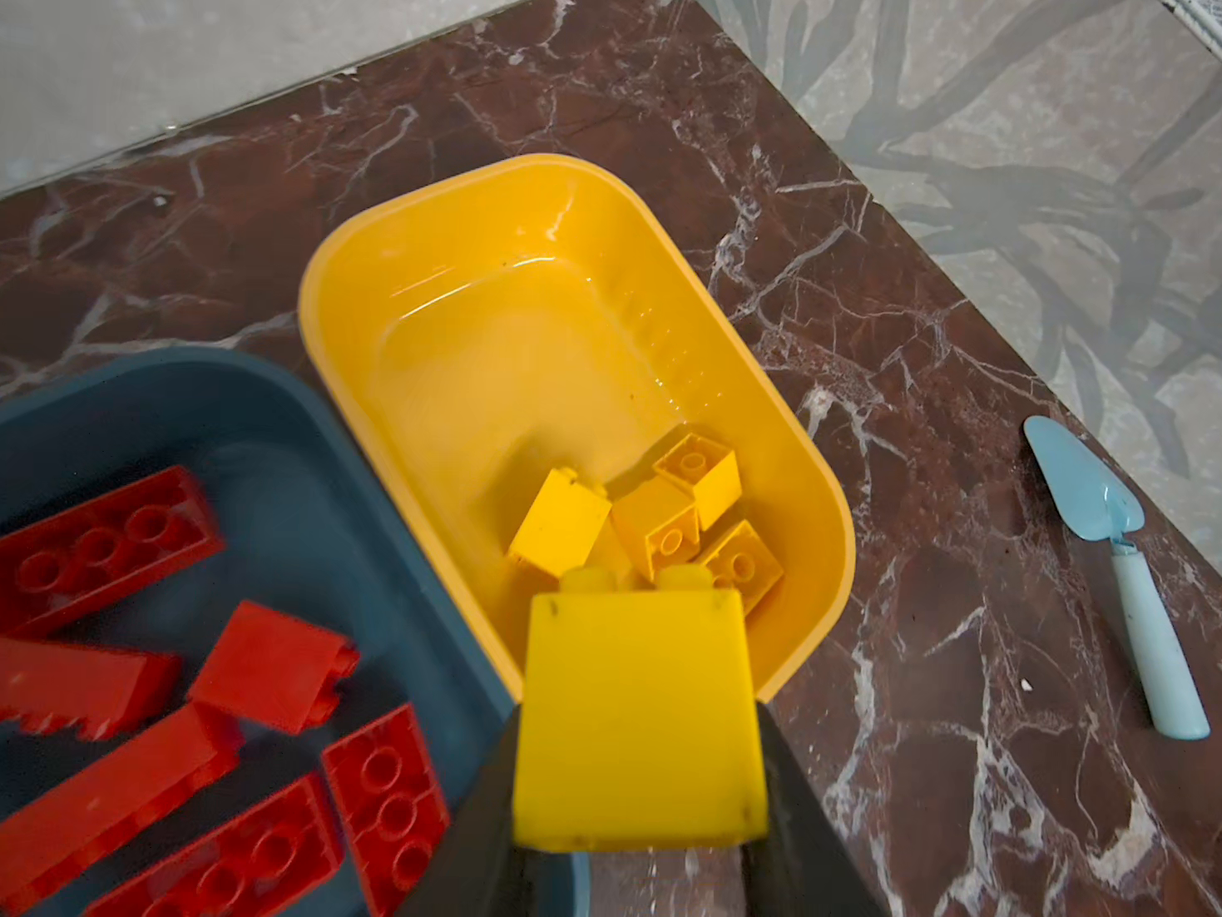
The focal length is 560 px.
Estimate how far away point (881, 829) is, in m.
0.280
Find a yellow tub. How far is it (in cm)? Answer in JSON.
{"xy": [521, 339], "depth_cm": 30.3}
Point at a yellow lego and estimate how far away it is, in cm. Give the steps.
Pixel: (637, 731)
Edges: (520, 723), (756, 717)
Apparent size = sqrt((756 - 520)^2 + (723 - 717)^2) = 236 px
Real size: about 3.2 cm
Depth = focal length * real size / apparent size = 560 * 3.2 / 236 = 7.6 cm
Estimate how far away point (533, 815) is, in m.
0.069
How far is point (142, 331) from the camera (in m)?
0.251
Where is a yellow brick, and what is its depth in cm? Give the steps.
Pixel: (654, 513)
Edges: (622, 545), (694, 506)
Apparent size = sqrt((694 - 622)^2 + (545 - 506)^2) = 82 px
Real size: about 3.9 cm
Depth = focal length * real size / apparent size = 560 * 3.9 / 82 = 26.6 cm
